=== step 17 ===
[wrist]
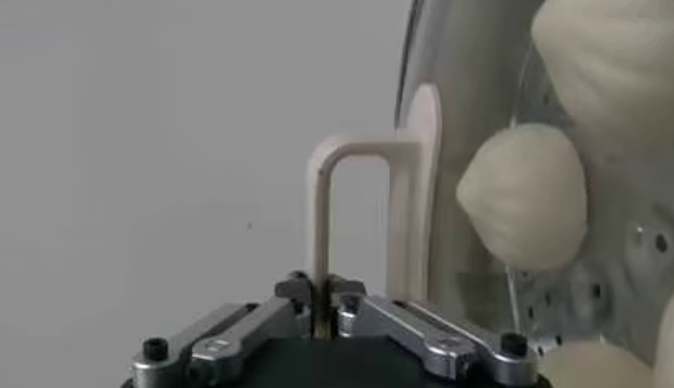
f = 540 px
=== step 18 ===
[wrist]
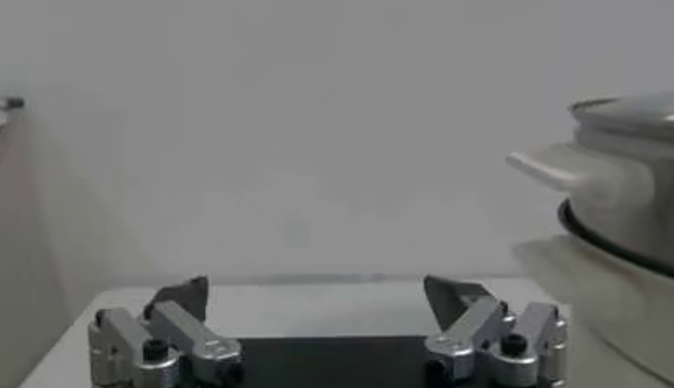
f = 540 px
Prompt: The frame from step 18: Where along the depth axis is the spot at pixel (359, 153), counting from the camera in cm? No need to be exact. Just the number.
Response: 62

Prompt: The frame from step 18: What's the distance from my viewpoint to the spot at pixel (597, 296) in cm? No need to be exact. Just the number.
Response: 30

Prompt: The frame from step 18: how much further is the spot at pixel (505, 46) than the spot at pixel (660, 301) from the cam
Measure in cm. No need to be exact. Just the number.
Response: 33

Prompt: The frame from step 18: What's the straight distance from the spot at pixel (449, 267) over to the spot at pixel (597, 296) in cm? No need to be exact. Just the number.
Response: 37

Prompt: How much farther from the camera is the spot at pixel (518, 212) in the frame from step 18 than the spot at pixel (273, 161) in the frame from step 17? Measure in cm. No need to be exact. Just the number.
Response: 14

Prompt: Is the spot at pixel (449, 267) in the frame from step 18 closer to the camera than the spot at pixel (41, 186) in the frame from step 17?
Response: Nope

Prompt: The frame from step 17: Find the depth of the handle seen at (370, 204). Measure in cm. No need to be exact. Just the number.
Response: 54

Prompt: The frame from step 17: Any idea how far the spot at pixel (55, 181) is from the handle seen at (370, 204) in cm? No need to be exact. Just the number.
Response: 30

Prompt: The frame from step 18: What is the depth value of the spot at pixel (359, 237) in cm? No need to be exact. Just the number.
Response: 65

